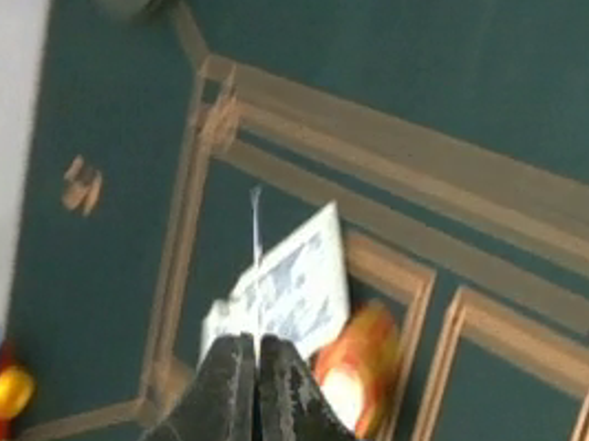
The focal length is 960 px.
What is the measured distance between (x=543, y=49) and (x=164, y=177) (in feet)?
0.892

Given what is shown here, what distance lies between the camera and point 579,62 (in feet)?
1.175

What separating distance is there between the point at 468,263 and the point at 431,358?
4.6 centimetres

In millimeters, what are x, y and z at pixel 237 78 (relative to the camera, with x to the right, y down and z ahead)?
(-32, -77, 520)

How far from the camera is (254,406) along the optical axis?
0.111 meters

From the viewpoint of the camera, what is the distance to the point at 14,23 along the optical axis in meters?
0.743

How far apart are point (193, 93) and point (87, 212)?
0.147 metres

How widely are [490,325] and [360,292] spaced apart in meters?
0.075

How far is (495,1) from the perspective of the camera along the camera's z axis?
387mm

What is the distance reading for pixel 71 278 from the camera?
0.669 m

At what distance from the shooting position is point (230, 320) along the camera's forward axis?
520mm

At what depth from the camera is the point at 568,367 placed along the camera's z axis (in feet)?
1.180

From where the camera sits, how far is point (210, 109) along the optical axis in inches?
21.25

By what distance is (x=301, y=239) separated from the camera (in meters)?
0.474

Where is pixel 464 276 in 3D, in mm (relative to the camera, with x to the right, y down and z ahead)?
(70, 24, 398)

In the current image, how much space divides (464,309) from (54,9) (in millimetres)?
426

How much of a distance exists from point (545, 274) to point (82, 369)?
38.6 centimetres

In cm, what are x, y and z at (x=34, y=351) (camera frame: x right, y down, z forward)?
(-19.7, 9.9, 71.6)
